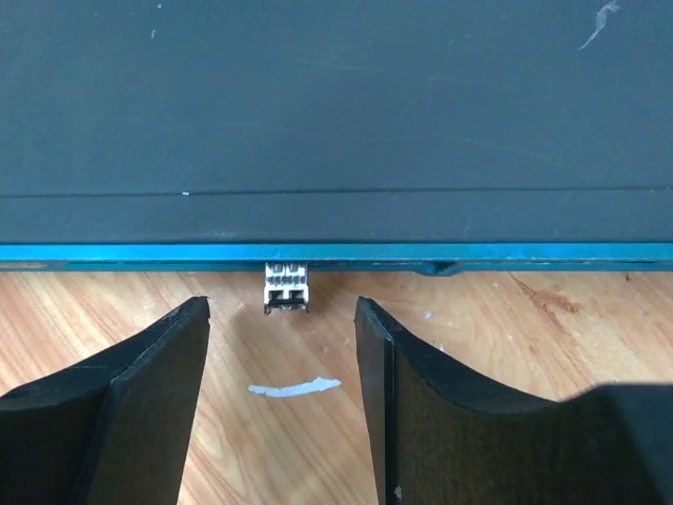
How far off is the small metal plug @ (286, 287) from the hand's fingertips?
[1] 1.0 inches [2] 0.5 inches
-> [2] 0.5 inches
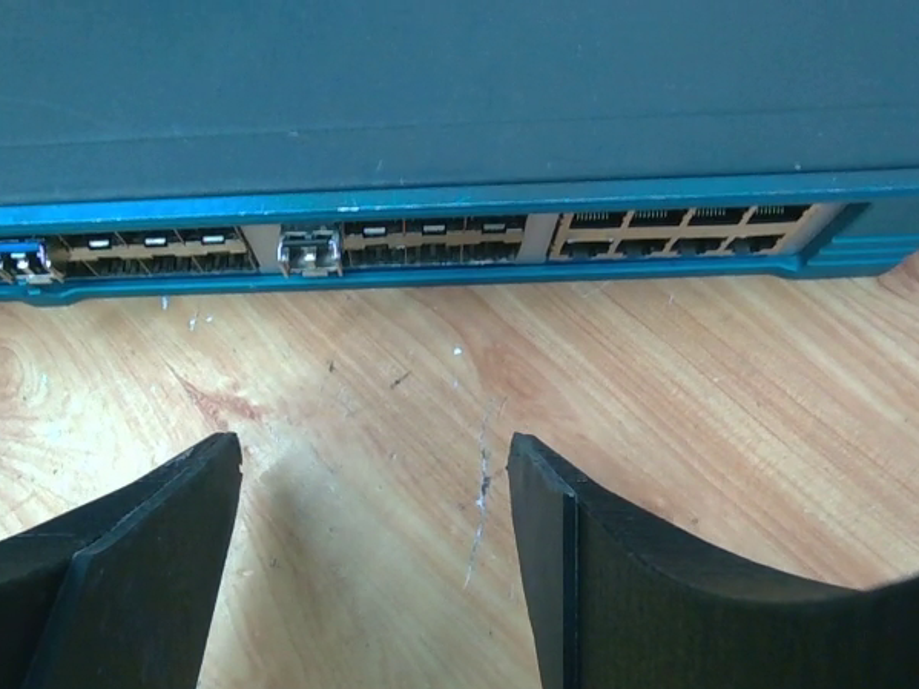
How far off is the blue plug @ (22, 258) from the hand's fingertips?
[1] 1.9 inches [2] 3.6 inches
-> [2] 3.6 inches
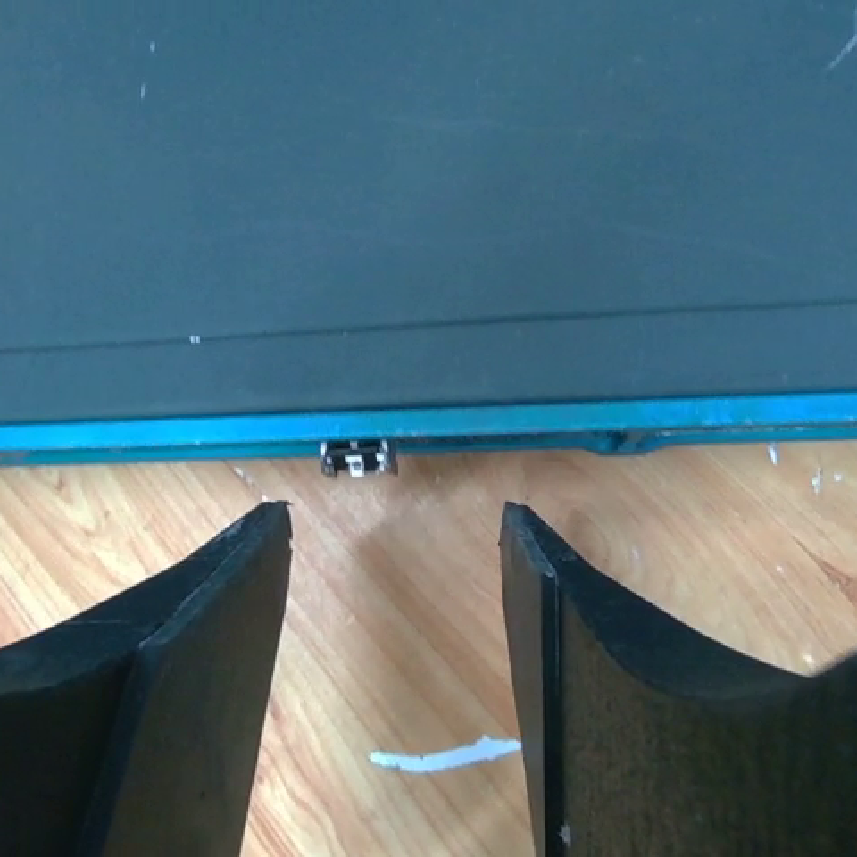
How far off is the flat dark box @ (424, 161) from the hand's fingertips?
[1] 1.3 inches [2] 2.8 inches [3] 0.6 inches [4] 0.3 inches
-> [2] 2.8 inches
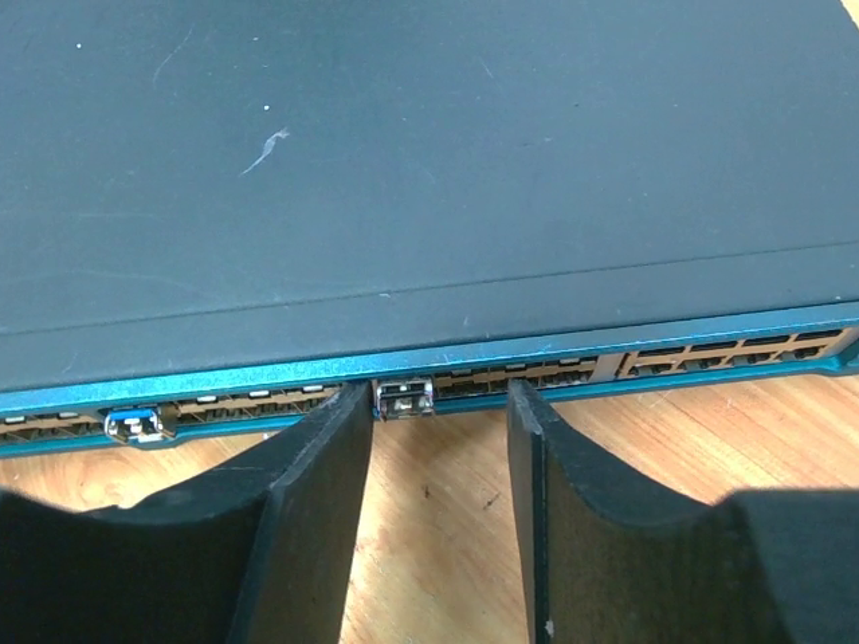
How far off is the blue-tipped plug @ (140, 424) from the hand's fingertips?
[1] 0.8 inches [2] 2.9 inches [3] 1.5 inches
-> [2] 2.9 inches
